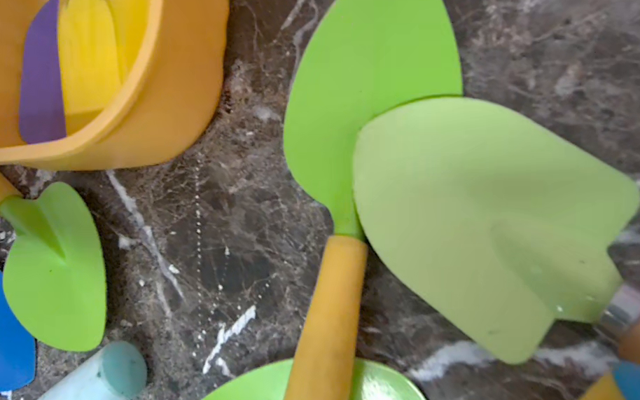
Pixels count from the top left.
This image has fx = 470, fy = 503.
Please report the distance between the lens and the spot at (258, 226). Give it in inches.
8.6

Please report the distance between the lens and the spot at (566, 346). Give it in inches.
6.6

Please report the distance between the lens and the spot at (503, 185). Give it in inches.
6.9

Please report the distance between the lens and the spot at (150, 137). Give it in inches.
7.8

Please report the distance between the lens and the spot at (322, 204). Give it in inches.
7.9

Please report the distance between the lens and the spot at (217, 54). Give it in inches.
8.7

